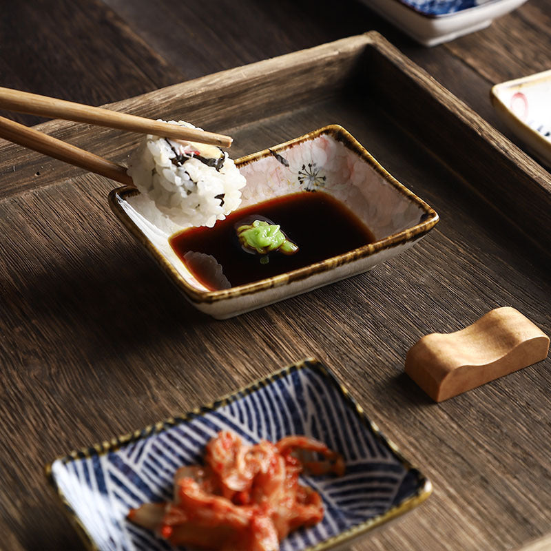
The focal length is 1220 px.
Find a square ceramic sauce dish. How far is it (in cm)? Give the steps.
Position in the image: (296, 180)
Opposite edges: (153, 255), (417, 197)
Size in the image = √((417 − 153)² + (255 − 197)²) = 270 px
Physical size ≈ 9.0 cm
Depth = focal length × physical size ÷ size in the image = 1220 × 9.0 ÷ 270 = 40.7 cm
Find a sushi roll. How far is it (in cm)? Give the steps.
Position in the image: (186, 180)
Opposite edges: (133, 153), (239, 204)
Size in the image = √((239 − 133)² + (204 − 153)²) = 118 px
Physical size ≈ 3.6 cm
Depth = focal length × physical size ÷ size in the image = 1220 × 3.6 ÷ 118 = 37.2 cm
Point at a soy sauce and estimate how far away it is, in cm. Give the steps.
Position in the image: (297, 224)
Opposite edges: (181, 259), (360, 220)
Size in the image = √((360 − 181)² + (259 − 220)²) = 183 px
Physical size ≈ 6.1 cm
Depth = focal length × physical size ÷ size in the image = 1220 × 6.1 ÷ 183 = 40.7 cm
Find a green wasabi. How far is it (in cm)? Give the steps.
Position in the image: (264, 238)
Opposite edges: (237, 230), (297, 248)
Size in the image = √((297 − 237)² + (248 − 230)²) = 63 px
Physical size ≈ 2.1 cm
Depth = focal length × physical size ÷ size in the image = 1220 × 2.1 ÷ 63 = 40.7 cm
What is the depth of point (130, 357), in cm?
37.7
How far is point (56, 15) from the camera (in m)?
0.565
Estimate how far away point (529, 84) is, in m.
0.483
